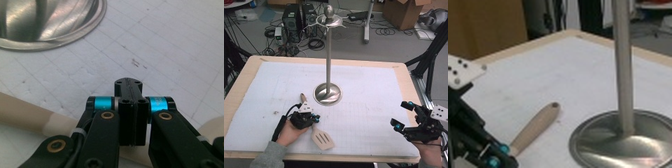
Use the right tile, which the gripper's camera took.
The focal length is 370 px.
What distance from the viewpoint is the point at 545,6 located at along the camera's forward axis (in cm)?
266.4

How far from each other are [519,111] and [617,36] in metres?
0.228

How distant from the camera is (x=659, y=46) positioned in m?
2.684

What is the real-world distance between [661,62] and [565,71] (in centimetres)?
17.7

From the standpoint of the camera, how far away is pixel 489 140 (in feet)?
1.345

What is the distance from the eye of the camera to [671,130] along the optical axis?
0.460m

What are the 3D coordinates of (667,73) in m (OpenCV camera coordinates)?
(0.185, -0.018, 0.624)

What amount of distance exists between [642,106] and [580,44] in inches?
12.41

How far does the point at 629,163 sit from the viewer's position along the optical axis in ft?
1.354

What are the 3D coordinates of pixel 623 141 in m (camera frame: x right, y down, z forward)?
(0.080, 0.072, 0.449)

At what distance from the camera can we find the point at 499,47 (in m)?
2.415

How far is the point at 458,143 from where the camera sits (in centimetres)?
38.6

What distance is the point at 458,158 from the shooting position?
47.0 centimetres

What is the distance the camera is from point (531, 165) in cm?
44.0

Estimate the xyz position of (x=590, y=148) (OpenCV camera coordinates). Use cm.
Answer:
(3.8, 8.0, 44.7)
